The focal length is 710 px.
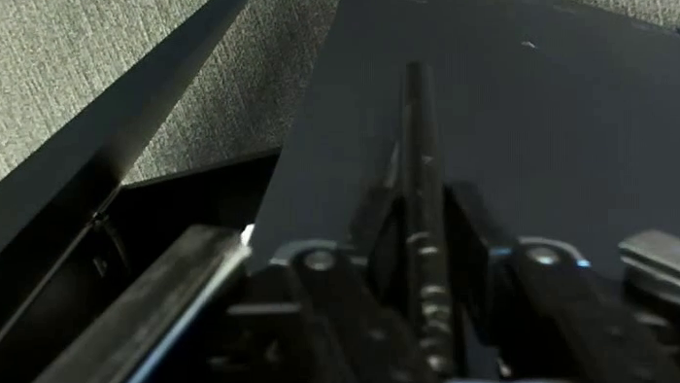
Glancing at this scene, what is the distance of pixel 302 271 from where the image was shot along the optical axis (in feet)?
0.40

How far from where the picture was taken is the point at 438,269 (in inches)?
5.01

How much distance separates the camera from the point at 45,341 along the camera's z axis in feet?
2.14

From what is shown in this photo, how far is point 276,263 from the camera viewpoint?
0.409ft

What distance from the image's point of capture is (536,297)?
11.2 centimetres

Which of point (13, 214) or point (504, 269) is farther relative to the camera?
point (13, 214)

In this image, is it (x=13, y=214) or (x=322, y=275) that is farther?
(x=13, y=214)

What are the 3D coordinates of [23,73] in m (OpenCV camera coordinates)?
(-0.428, -0.160, 0.935)

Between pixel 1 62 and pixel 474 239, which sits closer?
pixel 474 239

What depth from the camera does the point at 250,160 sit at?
82.0cm

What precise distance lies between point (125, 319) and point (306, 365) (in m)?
0.03

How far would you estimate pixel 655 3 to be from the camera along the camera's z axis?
839 mm

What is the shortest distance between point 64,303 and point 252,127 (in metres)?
0.36

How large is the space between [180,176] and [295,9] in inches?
9.91

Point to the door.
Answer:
(550, 96)

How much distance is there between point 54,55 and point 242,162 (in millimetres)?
320

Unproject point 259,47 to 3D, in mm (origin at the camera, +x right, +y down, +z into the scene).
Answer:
(-103, -185, 901)

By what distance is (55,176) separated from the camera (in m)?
0.29
